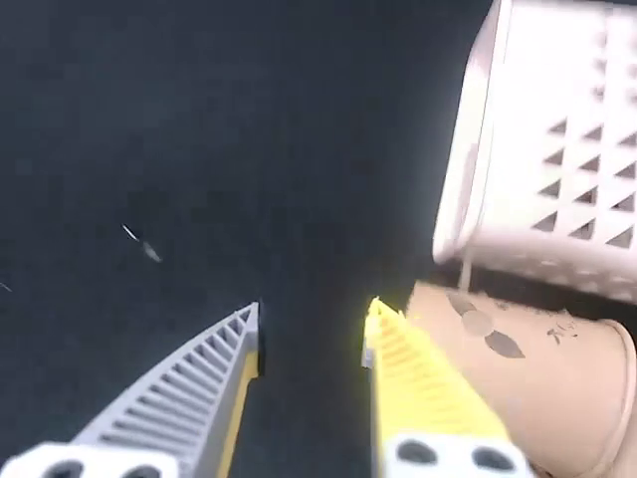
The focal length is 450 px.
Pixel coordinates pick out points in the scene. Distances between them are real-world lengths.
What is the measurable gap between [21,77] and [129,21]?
0.080 m

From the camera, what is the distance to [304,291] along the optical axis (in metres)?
0.251

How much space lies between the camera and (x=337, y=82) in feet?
0.936

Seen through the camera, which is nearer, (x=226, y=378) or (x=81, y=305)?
(x=226, y=378)

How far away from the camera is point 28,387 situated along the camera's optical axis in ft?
0.830

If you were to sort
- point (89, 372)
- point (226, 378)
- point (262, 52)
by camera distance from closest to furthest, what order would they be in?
point (226, 378) → point (89, 372) → point (262, 52)

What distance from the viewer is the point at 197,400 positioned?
8.9 cm

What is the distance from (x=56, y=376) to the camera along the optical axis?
9.91 inches

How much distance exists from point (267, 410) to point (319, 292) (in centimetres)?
6.8

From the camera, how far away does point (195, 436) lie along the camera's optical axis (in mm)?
81

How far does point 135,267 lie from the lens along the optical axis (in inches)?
10.31

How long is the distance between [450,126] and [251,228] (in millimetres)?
133

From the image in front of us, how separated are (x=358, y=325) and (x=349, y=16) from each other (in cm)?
19.8

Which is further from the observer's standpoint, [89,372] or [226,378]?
[89,372]

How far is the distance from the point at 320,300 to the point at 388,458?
0.577 ft

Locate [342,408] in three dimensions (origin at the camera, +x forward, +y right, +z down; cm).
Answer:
(23.9, 1.9, 9.2)

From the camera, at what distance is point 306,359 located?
0.244 metres

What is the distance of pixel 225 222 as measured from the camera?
0.869 feet

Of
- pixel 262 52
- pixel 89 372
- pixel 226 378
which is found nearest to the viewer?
pixel 226 378

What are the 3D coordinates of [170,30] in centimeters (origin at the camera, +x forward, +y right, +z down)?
(30.3, -9.1, -13.5)

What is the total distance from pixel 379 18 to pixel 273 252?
0.554 feet

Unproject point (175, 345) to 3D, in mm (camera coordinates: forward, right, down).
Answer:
(246, -72, 61)
